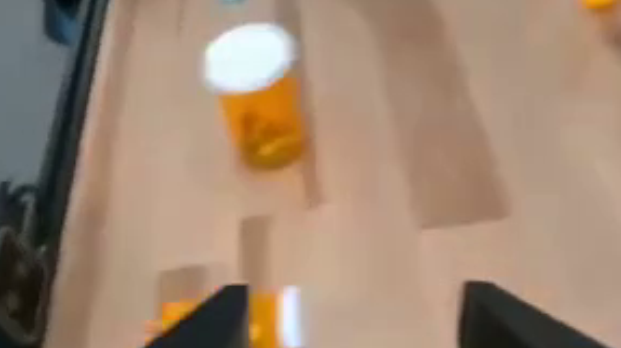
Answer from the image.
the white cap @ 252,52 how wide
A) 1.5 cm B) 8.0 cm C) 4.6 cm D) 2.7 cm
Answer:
C
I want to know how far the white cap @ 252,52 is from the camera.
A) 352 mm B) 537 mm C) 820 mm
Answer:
A
